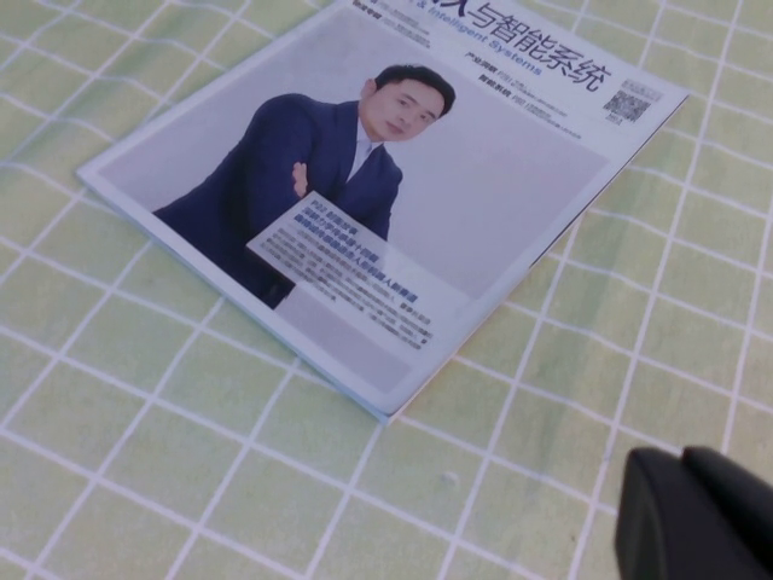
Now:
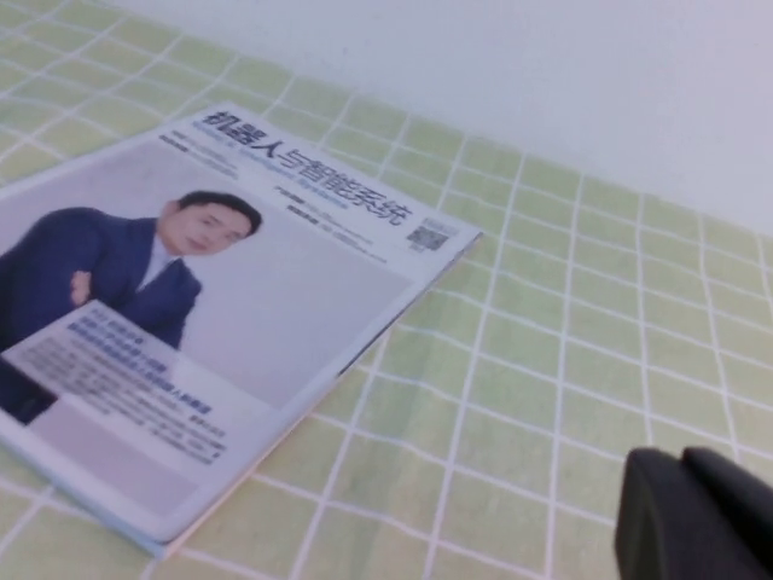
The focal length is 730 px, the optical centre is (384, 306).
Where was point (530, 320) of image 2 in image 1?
[733, 199]
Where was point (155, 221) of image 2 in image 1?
[356, 105]
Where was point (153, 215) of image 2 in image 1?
[355, 98]
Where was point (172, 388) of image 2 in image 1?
[383, 277]
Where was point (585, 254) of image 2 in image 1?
out of view
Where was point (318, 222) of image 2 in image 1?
[510, 94]
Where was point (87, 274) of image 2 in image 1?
[304, 166]
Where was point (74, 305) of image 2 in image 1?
[297, 196]
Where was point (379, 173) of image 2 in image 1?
[576, 24]
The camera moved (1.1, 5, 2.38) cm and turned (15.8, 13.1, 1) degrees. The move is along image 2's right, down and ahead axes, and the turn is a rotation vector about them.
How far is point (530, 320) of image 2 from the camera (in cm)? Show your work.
Match in image 1: (733, 199)
Lens distortion: small
Without the rotation = (733, 199) rotated by (-15.8, -13.1, -1) degrees = (544, 399)
Shift in y = 399 - 320 = 79 px
Pixels from centre = 399 - 306 = 93 px
Depth = (focal length * move down - pixels from centre * move ahead) / shift = (730 * 5 - 93 * 2.38) / 79 = (3650 - 221.34) / 79 = 3428.66 / 79 = 43.4 cm
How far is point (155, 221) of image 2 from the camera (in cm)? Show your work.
Match in image 1: (356, 105)
Lens distortion: small
Without the rotation = (356, 105) rotated by (-15.8, -13.1, -1) degrees = (186, 311)
Shift in y = 311 - 221 = 90 px
Pixels from centre = 311 - 306 = 5 px
Depth = (focal length * move down - pixels from centre * move ahead) / shift = (730 * 5 - 5 * 2.38) / 90 = (3650 - 11.9) / 90 = 3638.1 / 90 = 40.4 cm
